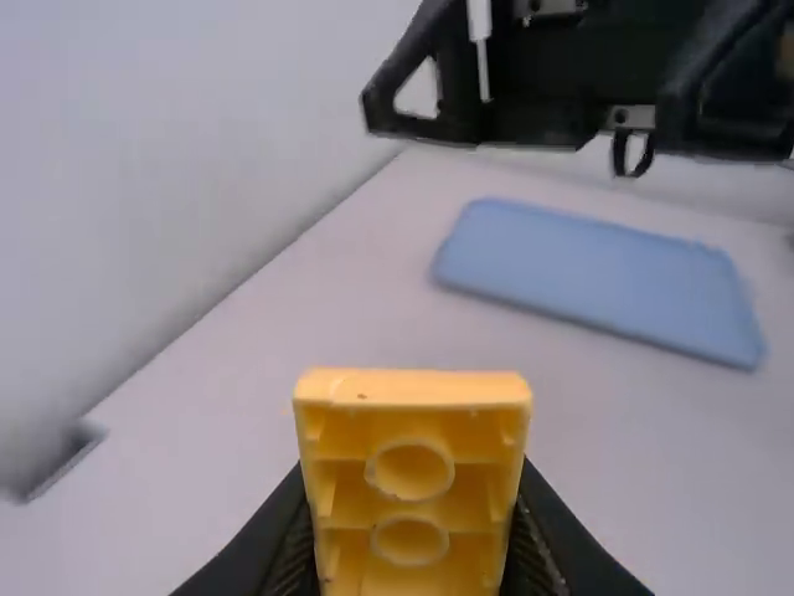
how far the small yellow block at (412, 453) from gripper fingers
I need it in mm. Roughly 26 millimeters.
